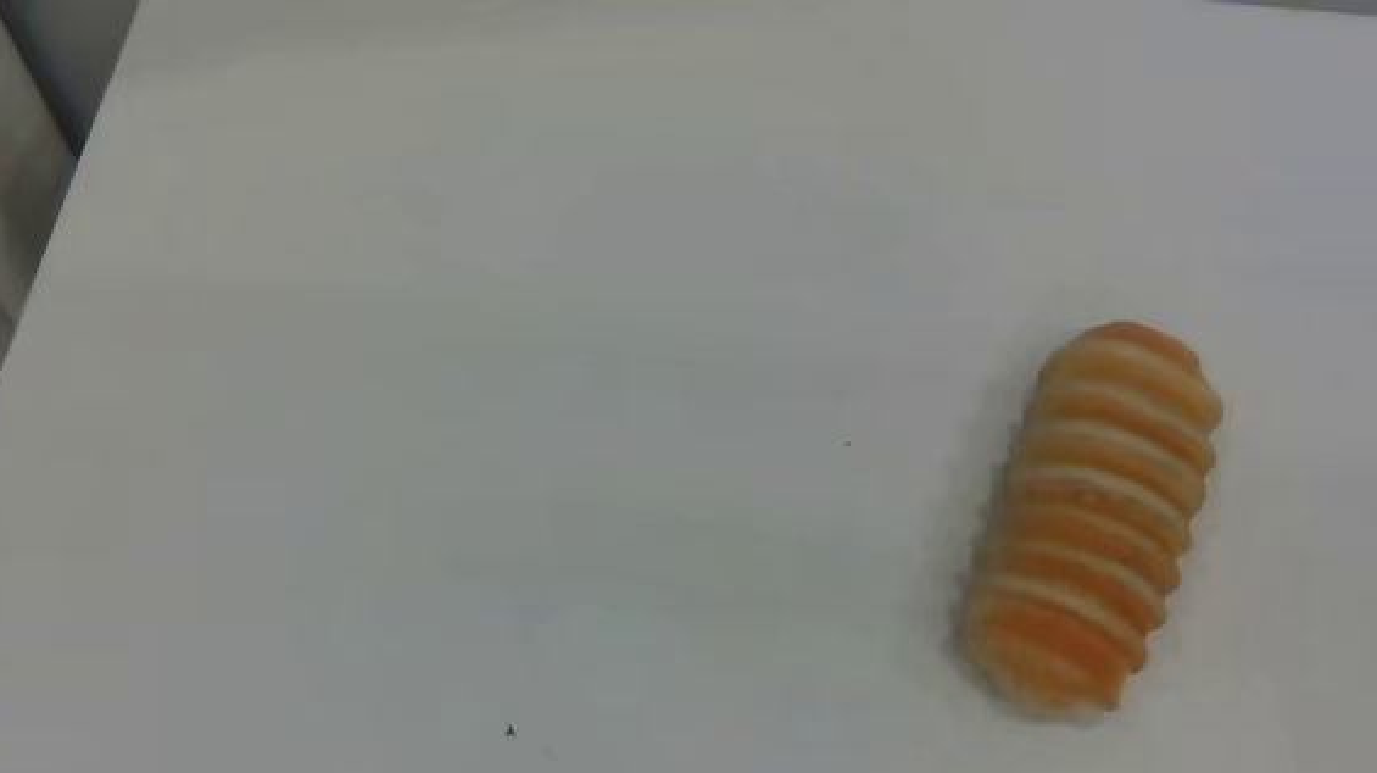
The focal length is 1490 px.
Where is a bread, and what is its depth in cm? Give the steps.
Pixel: (1090, 518)
Edge pixels: (994, 488), (1185, 550)
Size in pixels = √((1185 − 994)² + (550 − 488)²) = 201 px
Physical size ≈ 6.3 cm
Distance from the camera = focal length × physical size ÷ size in pixels = 1490 × 6.3 ÷ 201 = 46.7 cm
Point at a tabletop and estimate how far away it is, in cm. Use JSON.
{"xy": [500, 488], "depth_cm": 53.8}
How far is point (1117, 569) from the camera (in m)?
0.472
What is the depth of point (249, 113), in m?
0.616
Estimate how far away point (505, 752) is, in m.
0.494
